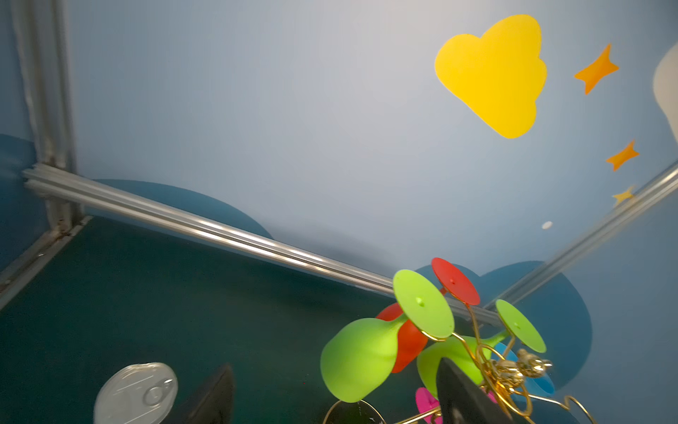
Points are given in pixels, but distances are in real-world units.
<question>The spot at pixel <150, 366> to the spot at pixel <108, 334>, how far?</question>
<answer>approximately 10.1 centimeters</answer>
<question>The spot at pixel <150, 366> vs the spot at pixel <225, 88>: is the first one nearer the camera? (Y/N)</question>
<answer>Y</answer>
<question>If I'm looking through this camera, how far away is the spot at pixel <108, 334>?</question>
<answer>approximately 33.0 centimeters</answer>
